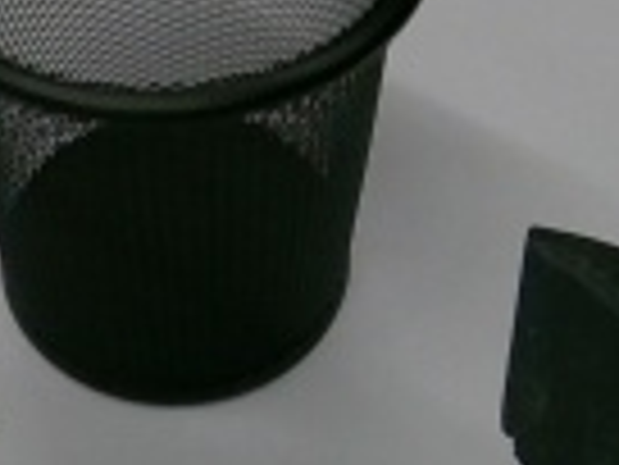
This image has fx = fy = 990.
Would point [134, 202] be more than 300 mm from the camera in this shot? No
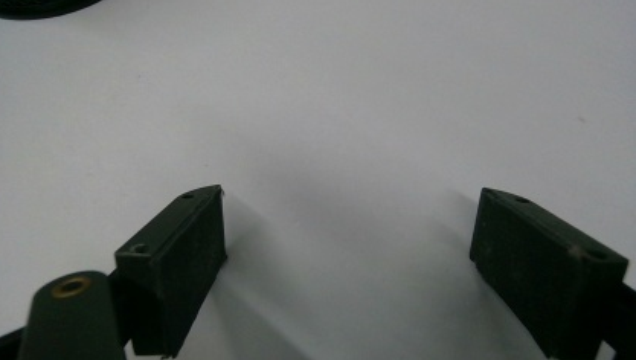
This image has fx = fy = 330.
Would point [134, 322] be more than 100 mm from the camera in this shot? No
